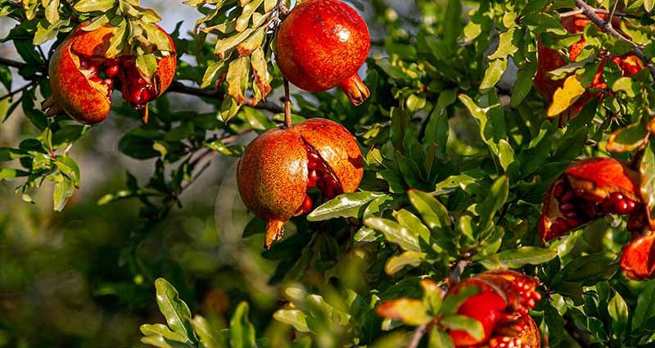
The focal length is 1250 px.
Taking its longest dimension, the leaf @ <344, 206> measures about 58 millimeters.
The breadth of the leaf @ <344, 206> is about 17 millimeters.
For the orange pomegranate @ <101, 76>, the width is 89 millimeters.
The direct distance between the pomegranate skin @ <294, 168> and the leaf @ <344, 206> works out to 48 millimeters.
